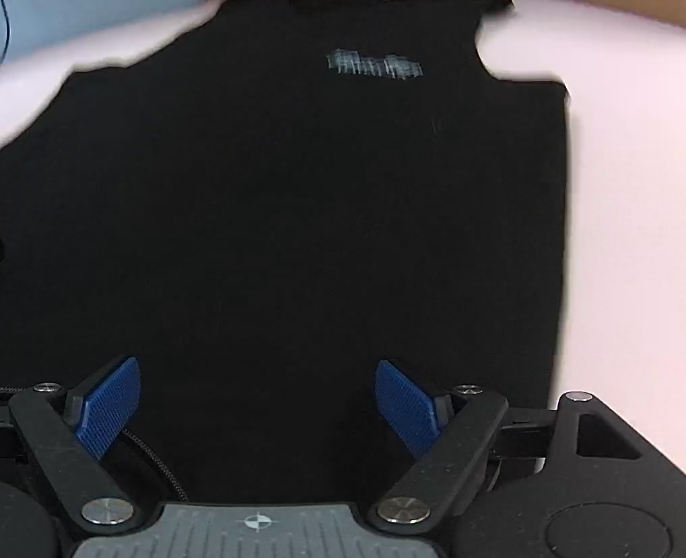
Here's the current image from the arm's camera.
[request] Tell me how far into the scene the point at (226, 117) sits, measured from the camera. Report lengths in millimeters. A rough figure will do.
[reply] roughly 314 millimetres
[request] Can you tell how far the point at (567, 164) is from the camera? Report lengths in millimeters. A rough figure will do.
[reply] roughly 249 millimetres
[request] Depth reading at the point at (173, 260)? Report lengths in millimeters. A rough figure will do.
[reply] roughly 237 millimetres
[request] Measured from the camera, is the point at (640, 71) farther than the point at (48, 228)? Answer yes or no.
[reply] yes
[request] How far is the point at (48, 228) to the point at (640, 71)? Report lengths in millimeters. A rough figure will do.
[reply] roughly 456 millimetres
[request] Work out how far the point at (229, 143) is from the camera's viewpoint. Report lengths in millimeters. A rough figure will do.
[reply] roughly 294 millimetres
[request] I want to know how far the point at (427, 112) is from the camera. Report lengths in millimeters. A rough figure will do.
[reply] roughly 290 millimetres
